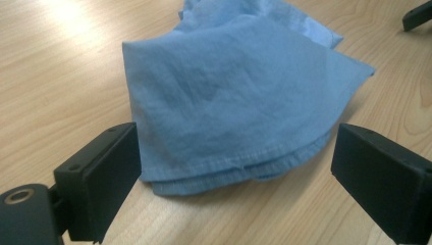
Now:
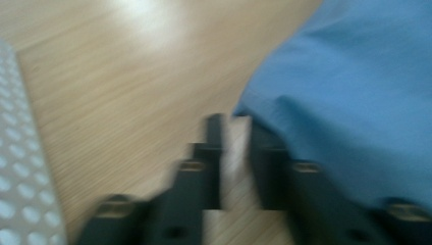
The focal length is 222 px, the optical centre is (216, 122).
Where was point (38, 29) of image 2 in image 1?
out of view
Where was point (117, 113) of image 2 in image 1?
[28, 173]
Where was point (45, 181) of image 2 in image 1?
out of view
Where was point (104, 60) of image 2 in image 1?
[13, 116]
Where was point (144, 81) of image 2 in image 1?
[58, 136]
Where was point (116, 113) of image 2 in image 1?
[27, 173]
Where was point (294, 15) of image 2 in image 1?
hidden
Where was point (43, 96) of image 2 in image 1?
out of view
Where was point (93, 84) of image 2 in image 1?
out of view
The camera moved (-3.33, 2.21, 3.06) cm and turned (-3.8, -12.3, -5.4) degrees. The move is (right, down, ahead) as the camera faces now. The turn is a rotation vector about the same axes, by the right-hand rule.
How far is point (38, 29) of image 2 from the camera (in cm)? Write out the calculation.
In image 1: out of view, so can't triangulate
Depth ≈ 23.9 cm
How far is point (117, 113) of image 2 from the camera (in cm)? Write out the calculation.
In image 1: (28, 173)
Lens distortion: small
With the camera's turn undone = (28, 173) rotated by (3.8, 12.3, 5.4) degrees = (97, 139)
Disparity in y = 139 - 113 = 26 px
Pixels from centre = 139 - 122 = 17 px
Depth = (focal length * move down - pixels from centre * move ahead) / disparity = (222 * 2.21 - 17 * 3.06) / 26 = (490.62 - 52.02) / 26 = 438.6 / 26 = 16.9 cm
